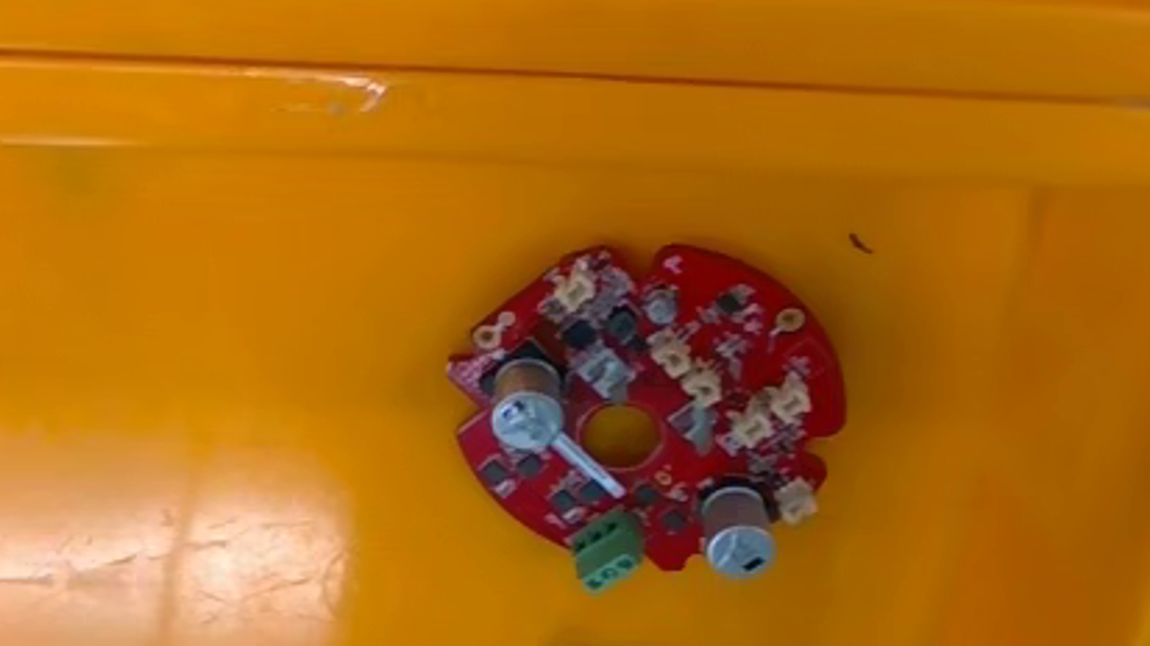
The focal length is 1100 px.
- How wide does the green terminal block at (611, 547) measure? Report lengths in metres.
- Around 0.018 m across.
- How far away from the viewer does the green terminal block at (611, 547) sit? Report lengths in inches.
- It's about 10.6 in away.
